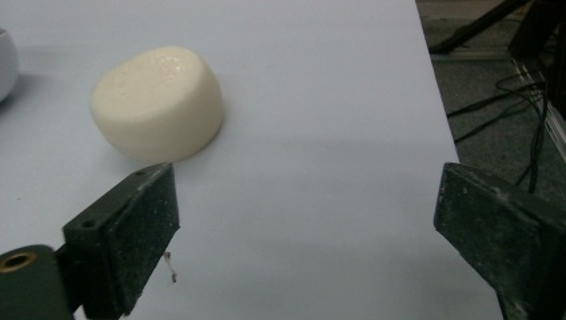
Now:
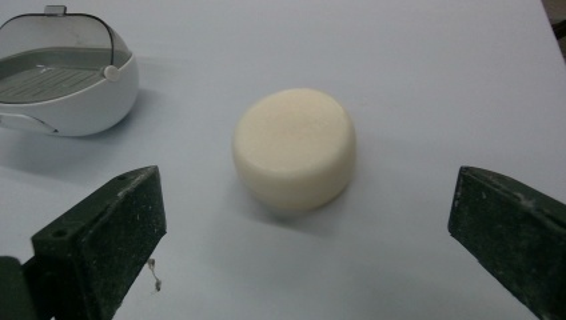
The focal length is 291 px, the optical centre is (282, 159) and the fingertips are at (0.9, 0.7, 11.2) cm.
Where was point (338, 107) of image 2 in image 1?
[192, 55]
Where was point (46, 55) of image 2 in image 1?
out of view
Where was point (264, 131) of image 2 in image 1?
[121, 85]
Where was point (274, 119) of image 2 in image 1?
[132, 74]
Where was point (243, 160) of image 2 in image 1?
[98, 113]
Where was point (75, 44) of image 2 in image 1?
out of view
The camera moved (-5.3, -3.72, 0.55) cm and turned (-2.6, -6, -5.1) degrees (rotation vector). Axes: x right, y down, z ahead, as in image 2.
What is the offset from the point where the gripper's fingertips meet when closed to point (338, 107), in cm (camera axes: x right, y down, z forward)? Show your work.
Same point in image 1: (192, 55)
Lens distortion: small
Without the rotation = (192, 55) rotated by (2.6, 6, 5.1) degrees = (233, 36)
Disparity in x = 233 - 338 = -105 px
Pixels from centre = 233 - 282 = -49 px
Depth = (focal length * move right - pixels from centre * move ahead) / disparity = (291 * (-5.3) - (-49) * 0.55) / (-105) = (-1542.3 - (-26.95)) / (-105) = -1515.35 / (-105) = 14.4 cm
Right of the camera = (x - centre x) * depth / focal length = (338 - 282) * 14.4 / 291 = 2.8 cm
Down from the camera = (y - centre y) * depth / focal length = (107 - 159) * 14.4 / 291 = -2.6 cm
From the fingertips = (right, down, depth) - fingertips = (2.8, -2.6, 14.4) - (0.9, 0.7, 11.2) = (1.9, -3.3, 3.2) cm
Would closing now pinch that exact spot? no
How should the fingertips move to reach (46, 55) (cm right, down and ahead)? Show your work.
Same point in image 1: out of view, so can't triangulate
Estimated depth: about 23.5 cm
Right of the camera: about -19.3 cm
Down from the camera: about -8.5 cm
From the fingertips = (right, down, depth) - fingertips = (-19.3, -8.5, 23.5) - (0.9, 0.7, 11.2) = (-20.2, -9.2, 12.3) cm
Would closing now pinch that exact spot? no
